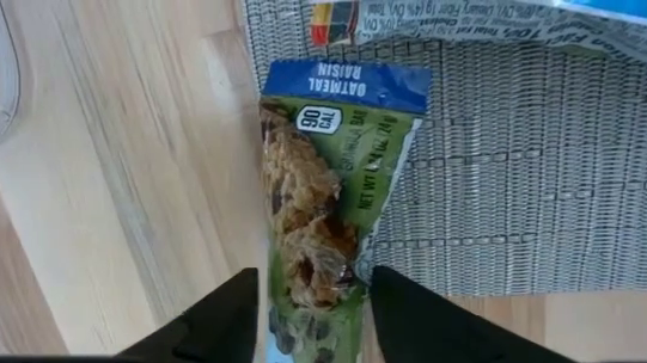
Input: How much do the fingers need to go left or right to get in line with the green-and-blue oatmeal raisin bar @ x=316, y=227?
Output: left by 0.1 inches
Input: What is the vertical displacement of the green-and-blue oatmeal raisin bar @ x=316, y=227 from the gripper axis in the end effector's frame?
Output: up by 0.9 inches
